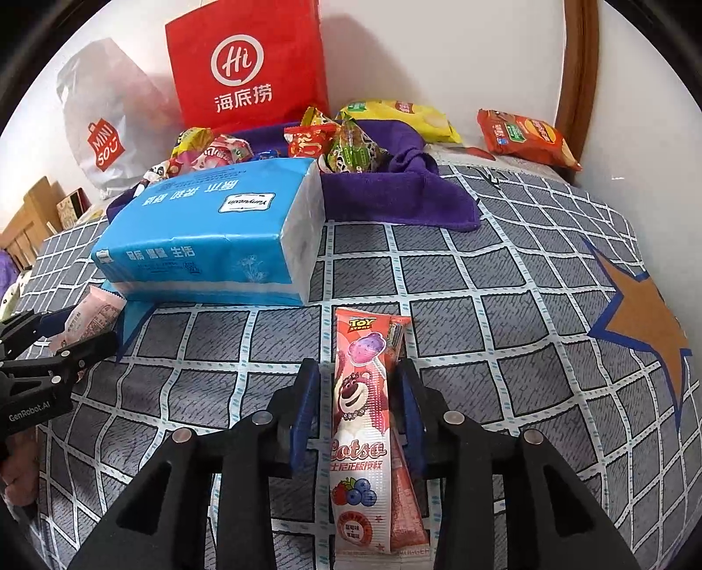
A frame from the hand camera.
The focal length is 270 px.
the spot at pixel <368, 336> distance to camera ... 11.5 centimeters
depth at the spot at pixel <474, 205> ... 19.3 centimeters
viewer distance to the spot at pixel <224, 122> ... 30.8 centimeters
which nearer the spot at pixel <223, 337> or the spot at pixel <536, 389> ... The spot at pixel <536, 389>
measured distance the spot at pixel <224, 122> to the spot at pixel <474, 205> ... 36.8 centimeters
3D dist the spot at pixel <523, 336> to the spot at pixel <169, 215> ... 20.7 centimeters
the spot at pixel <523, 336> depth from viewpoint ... 12.8 centimeters
